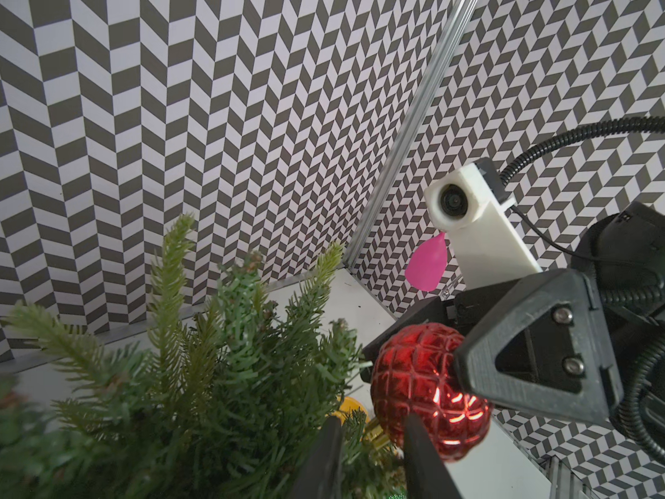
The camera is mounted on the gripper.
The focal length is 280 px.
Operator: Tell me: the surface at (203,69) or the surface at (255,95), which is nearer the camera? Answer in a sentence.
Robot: Weighing the surface at (203,69) against the surface at (255,95) for camera distance, the nearer is the surface at (203,69).
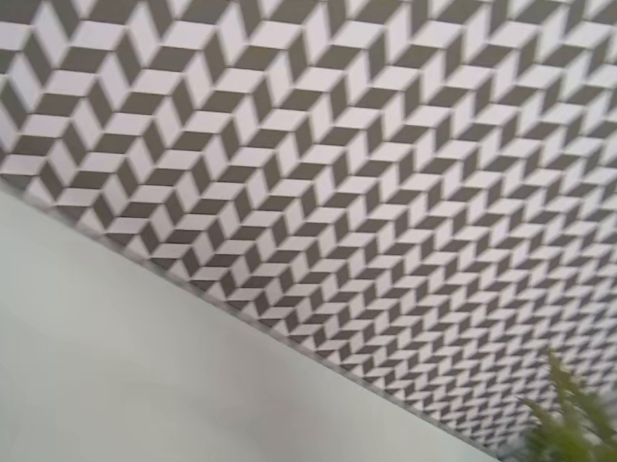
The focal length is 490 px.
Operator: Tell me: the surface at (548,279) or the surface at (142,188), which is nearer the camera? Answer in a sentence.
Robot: Weighing the surface at (548,279) against the surface at (142,188) for camera distance, the nearer is the surface at (142,188).
